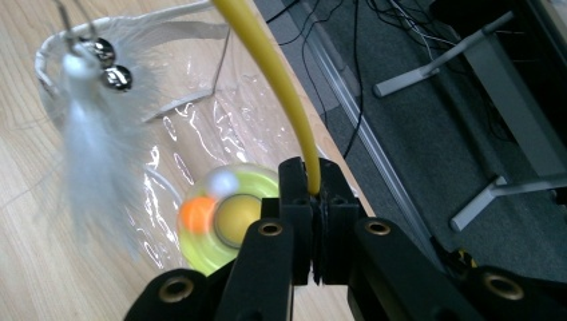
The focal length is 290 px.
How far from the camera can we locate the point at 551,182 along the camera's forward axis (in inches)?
52.65

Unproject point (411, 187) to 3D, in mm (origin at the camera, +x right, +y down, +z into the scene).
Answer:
(633, 137, 1432)

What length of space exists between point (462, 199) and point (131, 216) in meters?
1.625

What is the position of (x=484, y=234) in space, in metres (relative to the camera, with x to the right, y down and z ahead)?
(1.065, 0.394, 1.524)

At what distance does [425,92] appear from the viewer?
64.14 inches

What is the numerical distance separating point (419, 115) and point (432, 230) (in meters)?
0.605

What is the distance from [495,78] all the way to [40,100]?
169.4 cm

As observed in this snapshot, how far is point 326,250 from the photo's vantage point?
0.081 m

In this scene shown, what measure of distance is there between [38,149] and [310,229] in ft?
1.404

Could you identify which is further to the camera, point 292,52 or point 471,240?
point 471,240

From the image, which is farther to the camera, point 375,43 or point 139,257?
point 375,43

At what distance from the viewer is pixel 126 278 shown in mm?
365

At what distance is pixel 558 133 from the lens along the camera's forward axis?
50.26 inches

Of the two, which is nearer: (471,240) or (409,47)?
(471,240)

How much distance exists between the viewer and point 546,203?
1749 millimetres

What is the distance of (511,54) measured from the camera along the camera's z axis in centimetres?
134.5

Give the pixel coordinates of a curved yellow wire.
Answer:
(268, 71)

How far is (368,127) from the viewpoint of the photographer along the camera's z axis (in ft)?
4.687
